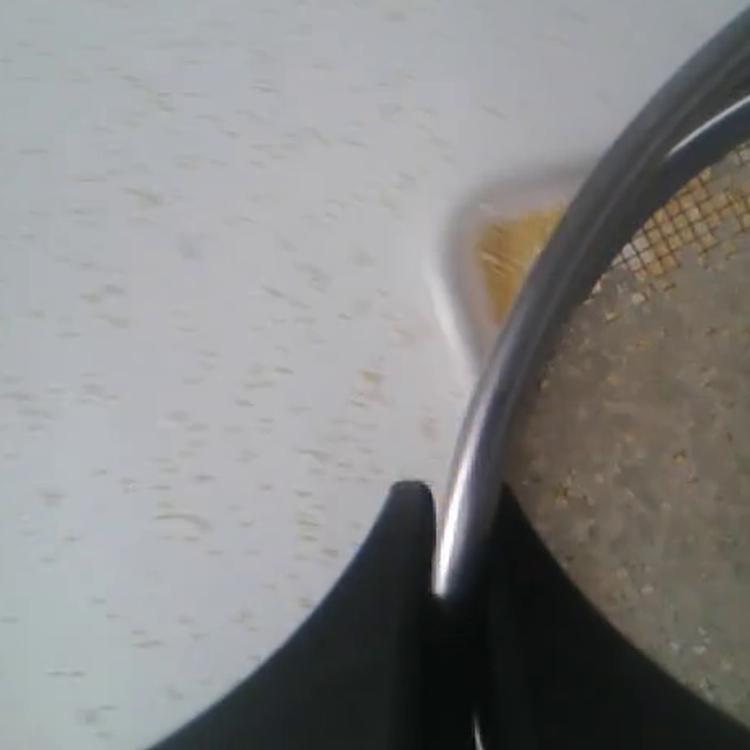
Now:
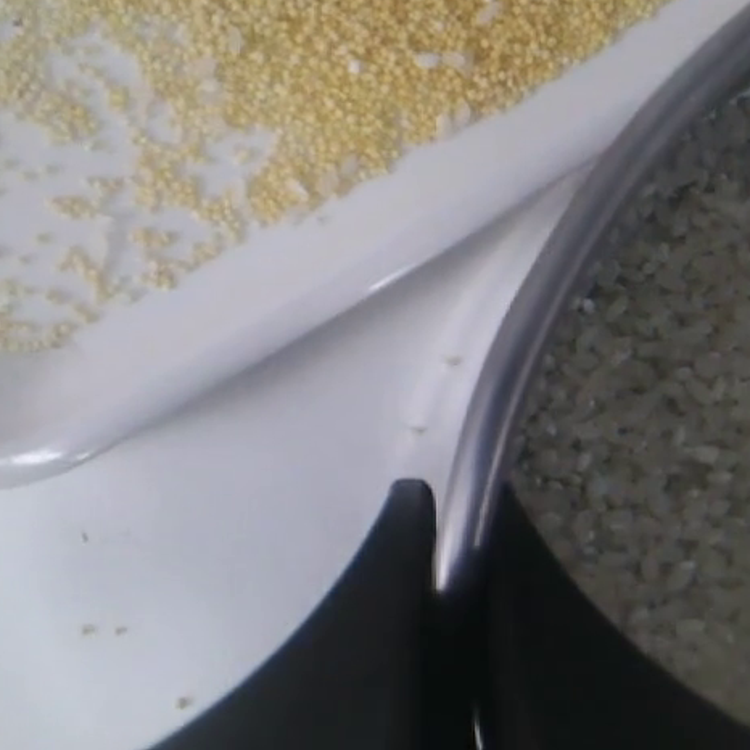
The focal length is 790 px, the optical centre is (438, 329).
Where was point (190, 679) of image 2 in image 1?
out of view
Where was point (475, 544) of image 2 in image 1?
on the gripper
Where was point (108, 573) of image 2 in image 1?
out of view
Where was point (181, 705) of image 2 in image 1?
out of view
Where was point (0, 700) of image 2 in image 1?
out of view
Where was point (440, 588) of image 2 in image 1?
on the gripper
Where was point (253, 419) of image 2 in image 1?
out of view
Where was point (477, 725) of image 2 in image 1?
on the gripper
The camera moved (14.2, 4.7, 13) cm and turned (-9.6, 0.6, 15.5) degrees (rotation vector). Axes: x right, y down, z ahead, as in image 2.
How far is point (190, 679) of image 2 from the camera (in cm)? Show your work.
Match in image 1: out of view, so can't triangulate
Estimated depth ≈ 12.9 cm
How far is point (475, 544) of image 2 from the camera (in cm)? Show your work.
Match in image 1: it moves with the camera, so can't triangulate
Estimated depth ≈ 9.3 cm
